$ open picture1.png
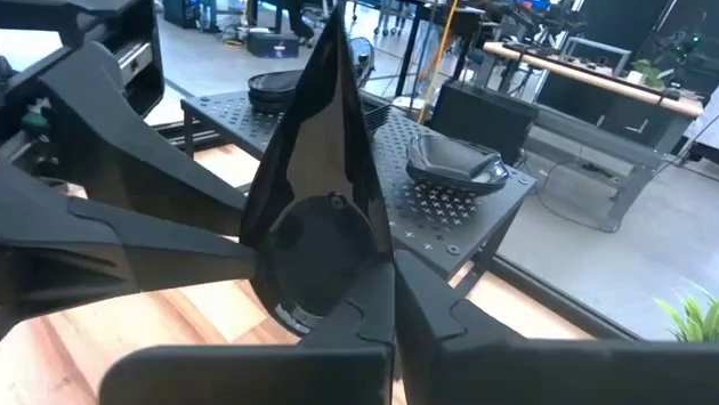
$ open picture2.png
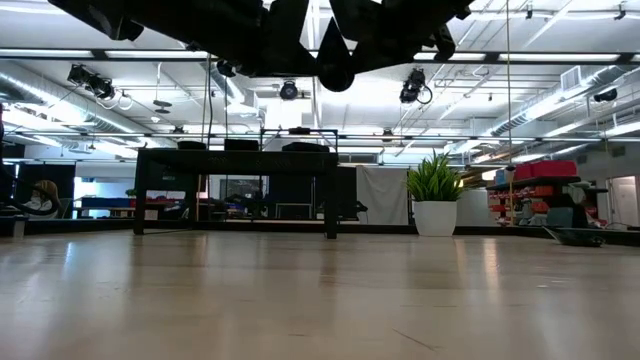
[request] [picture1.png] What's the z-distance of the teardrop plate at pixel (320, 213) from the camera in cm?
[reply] 11.2 cm
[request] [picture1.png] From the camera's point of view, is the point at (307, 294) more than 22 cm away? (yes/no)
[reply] no
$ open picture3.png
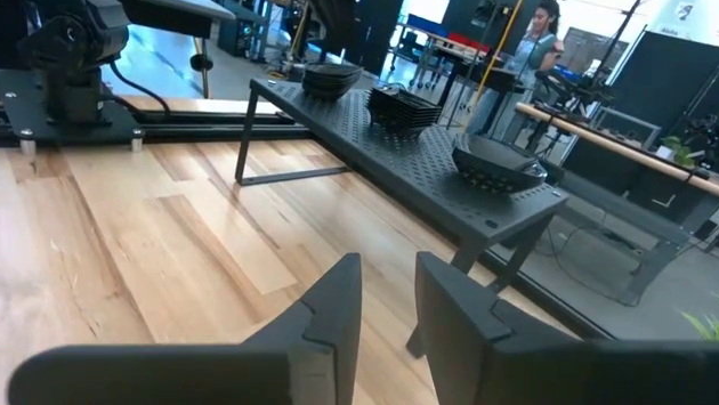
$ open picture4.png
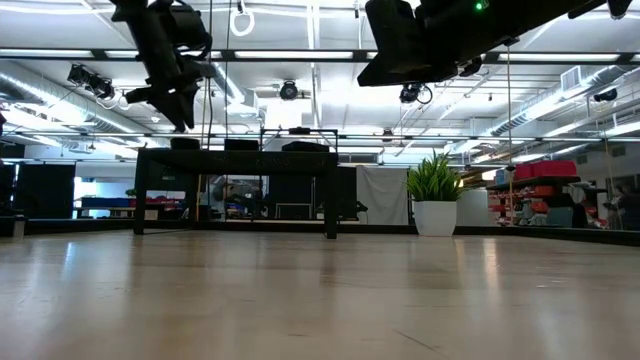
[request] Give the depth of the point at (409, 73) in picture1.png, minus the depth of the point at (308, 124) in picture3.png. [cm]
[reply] 298.7 cm
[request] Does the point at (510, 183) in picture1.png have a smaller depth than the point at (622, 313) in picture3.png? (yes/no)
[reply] yes
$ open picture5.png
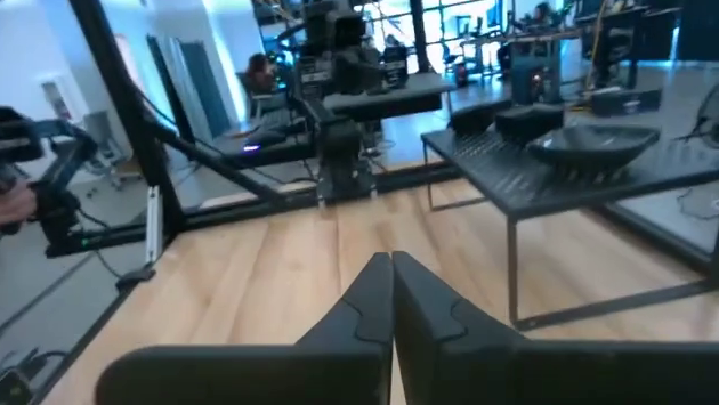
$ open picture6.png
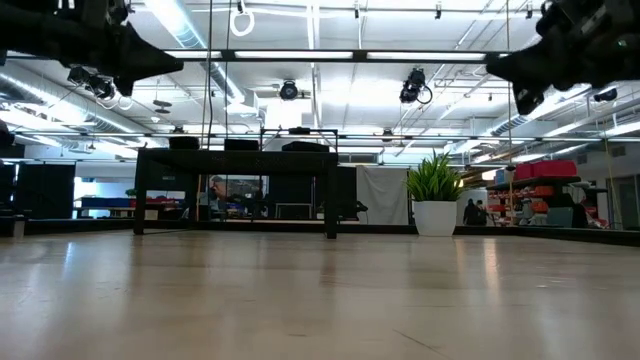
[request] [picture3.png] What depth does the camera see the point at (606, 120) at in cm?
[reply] 225.4 cm
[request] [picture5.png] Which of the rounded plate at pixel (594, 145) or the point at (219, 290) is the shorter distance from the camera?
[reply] the rounded plate at pixel (594, 145)
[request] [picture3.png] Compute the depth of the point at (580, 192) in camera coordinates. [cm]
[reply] 230.4 cm
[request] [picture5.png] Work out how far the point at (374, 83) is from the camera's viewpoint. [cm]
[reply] 51.1 cm
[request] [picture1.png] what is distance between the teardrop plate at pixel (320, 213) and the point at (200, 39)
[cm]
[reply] 463.9 cm
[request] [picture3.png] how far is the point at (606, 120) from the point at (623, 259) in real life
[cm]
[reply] 102.6 cm
